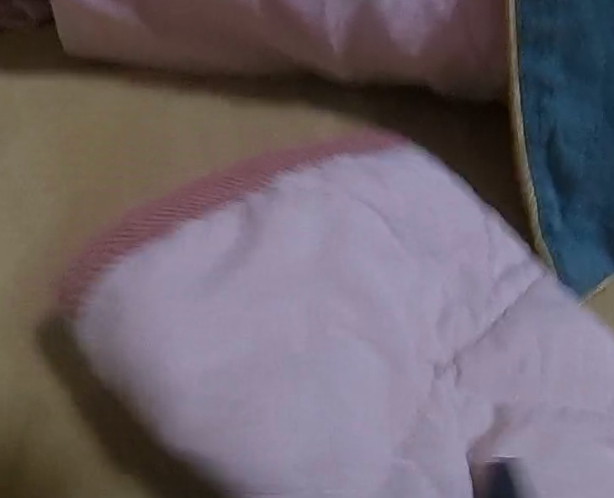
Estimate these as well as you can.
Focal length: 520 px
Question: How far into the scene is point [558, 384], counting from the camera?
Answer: 0.136 metres

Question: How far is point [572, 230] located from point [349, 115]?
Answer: 0.115 metres

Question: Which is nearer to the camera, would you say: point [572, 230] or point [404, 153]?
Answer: point [404, 153]

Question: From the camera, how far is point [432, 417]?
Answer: 0.115 metres

